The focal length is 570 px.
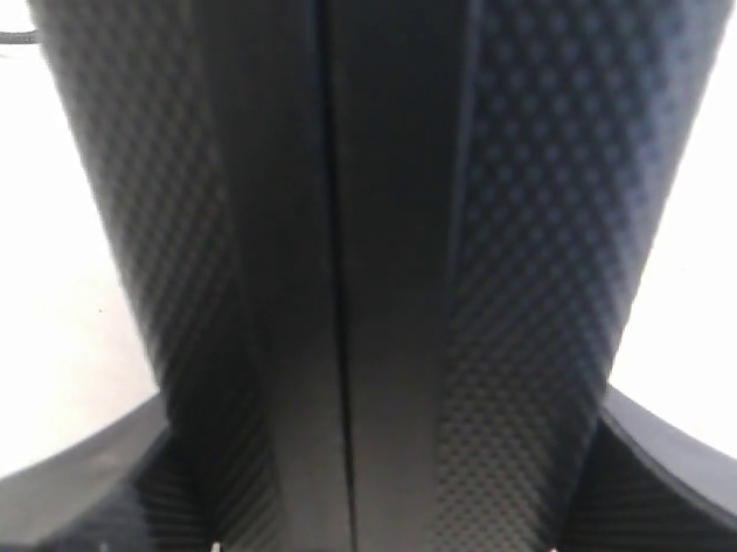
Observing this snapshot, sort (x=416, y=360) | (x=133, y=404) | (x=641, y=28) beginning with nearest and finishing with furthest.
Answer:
(x=641, y=28) → (x=416, y=360) → (x=133, y=404)

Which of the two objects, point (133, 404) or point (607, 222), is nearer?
point (607, 222)

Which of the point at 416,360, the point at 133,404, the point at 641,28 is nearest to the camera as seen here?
the point at 641,28

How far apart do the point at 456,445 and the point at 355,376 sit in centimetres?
1.8

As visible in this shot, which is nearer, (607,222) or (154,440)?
(607,222)

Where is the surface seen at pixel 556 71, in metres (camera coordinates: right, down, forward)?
(0.015, -0.017, 0.047)

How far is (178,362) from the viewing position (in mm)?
73

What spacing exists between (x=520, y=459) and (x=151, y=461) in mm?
48

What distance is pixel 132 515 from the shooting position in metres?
0.068

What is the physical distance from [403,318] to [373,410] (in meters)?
0.016

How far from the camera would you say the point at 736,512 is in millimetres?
61

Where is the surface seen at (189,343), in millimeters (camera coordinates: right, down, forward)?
(-22, 8, 70)

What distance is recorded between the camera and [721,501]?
0.208ft

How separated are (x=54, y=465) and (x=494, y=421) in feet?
0.180

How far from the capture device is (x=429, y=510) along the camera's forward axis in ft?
0.283

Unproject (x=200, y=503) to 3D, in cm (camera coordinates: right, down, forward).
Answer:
(-2.7, 3.6, 9.4)

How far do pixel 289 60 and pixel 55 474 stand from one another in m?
0.056

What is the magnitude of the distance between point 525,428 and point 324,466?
2.8 cm

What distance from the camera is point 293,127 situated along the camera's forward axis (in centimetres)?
4.9

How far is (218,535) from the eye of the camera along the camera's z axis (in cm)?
10.0

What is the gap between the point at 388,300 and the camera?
2.39 inches

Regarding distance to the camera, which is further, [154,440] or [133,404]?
[133,404]

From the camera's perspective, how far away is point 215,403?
77 millimetres
